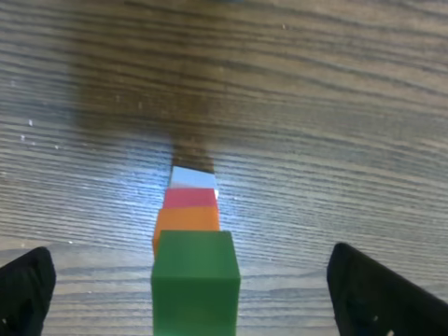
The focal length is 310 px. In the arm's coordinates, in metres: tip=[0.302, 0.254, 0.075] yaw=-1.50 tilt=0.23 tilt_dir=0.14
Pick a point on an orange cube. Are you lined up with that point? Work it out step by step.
Orange cube: pixel (197, 218)
Spot straight below the gripper: (183, 264)
Offset right in the picture ≈ 0.005 m
Offset up in the picture ≈ 0.004 m
Picture right, in the arm's axes = (cos(yaw), sin(yaw)) = (cos(-1.50), sin(-1.50)) = (0.071, -0.997)
Picture up, in the arm's axes = (-sin(yaw), cos(yaw)) = (0.997, 0.071)
Move = offset right · picture right + offset up · picture up = 0.005 · (0.071, -0.997) + 0.004 · (0.997, 0.071) = (0.004, -0.005) m
New position = tip + move = (0.302, 0.254) + (0.004, -0.005) = (0.306, 0.249) m
Length of the move = √(0.004² + (-0.005)²) = 0.006 m
Lined up (within 0.02 m)? 0.006 < 0.02, so yes
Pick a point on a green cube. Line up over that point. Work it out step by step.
Green cube: pixel (195, 276)
Spot straight below the gripper: (183, 264)
Offset right in the picture ≈ 0.004 m
Offset up in the picture ≈ 0.003 m
Picture right, in the arm's axes = (cos(yaw), sin(yaw)) = (cos(-1.50), sin(-1.50)) = (0.071, -0.997)
Picture up, in the arm's axes = (-sin(yaw), cos(yaw)) = (0.997, 0.071)
Move = offset right · picture right + offset up · picture up = 0.004 · (0.071, -0.997) + 0.003 · (0.997, 0.071) = (0.003, -0.004) m
New position = tip + move = (0.302, 0.254) + (0.003, -0.004) = (0.305, 0.250) m
Length of the move = √(0.003² + (-0.004)²) = 0.005 m
Lined up to begin with (within 0.02 m)? 0.005 < 0.02, so yes
